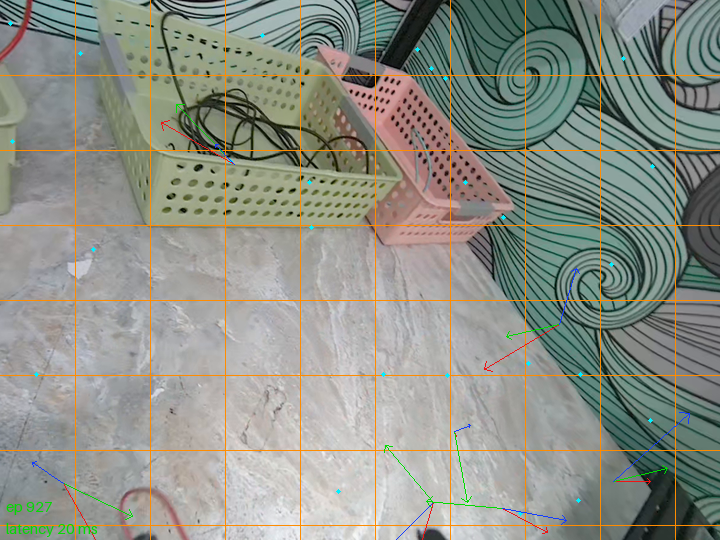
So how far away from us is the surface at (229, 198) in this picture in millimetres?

370

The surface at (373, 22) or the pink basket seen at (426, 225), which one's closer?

pink basket seen at (426, 225)

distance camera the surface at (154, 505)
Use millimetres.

221

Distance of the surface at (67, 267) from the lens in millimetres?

279

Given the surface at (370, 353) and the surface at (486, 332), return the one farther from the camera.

surface at (486, 332)

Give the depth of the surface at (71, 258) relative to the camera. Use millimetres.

286

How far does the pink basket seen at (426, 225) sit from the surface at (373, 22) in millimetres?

404

